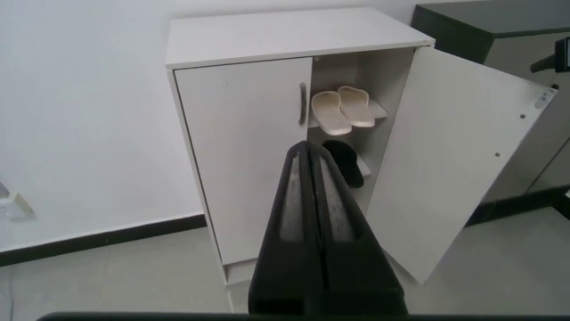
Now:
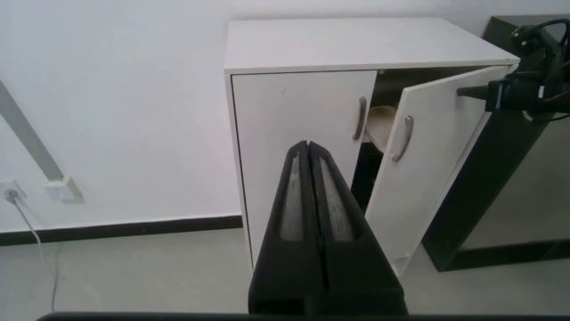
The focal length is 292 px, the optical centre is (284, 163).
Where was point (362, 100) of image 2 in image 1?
[302, 86]
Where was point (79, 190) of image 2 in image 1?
[30, 206]
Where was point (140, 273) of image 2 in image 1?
[107, 284]
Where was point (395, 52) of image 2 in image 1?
[328, 39]
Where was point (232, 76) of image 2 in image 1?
[175, 70]
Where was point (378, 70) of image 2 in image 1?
[313, 57]
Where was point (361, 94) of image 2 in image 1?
[300, 80]
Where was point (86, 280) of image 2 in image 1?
[48, 299]
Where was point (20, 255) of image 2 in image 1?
out of view
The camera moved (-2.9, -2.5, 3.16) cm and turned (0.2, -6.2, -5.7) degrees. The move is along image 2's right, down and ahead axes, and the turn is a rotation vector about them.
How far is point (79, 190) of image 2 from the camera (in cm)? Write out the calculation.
Same point in image 1: (30, 206)
Lens distortion: small
Corrected for the turn = (30, 206) rotated by (-0.2, 6.2, 5.7) degrees = (78, 182)
Disparity in y = 182 − 190 = -8 px, too small to triangulate
Depth by eye ≈ 92.0 cm
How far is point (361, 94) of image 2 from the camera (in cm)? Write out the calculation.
Same point in image 1: (300, 80)
Lens distortion: small
Corrected for the turn = (300, 80) rotated by (-0.2, 6.2, 5.7) degrees = (340, 84)
Disparity in x = 340 − 361 = -21 px
Pixels from centre = 340 − 284 = 56 px
Depth = (focal length × move right − pixels from centre × move ahead) ÷ disparity = (292 × (-2.9) − 56 × 3.16) ÷ (-21) = (-846.8 − 176.96) ÷ (-21) = -1023.76 ÷ (-21) = 48.8 cm
